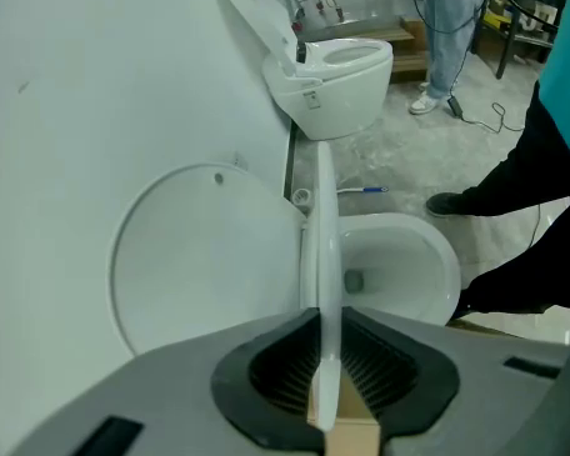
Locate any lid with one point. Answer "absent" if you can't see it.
208,261
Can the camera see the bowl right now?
Yep.
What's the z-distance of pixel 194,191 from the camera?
24.8 cm.
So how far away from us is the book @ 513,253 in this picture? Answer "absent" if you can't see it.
absent
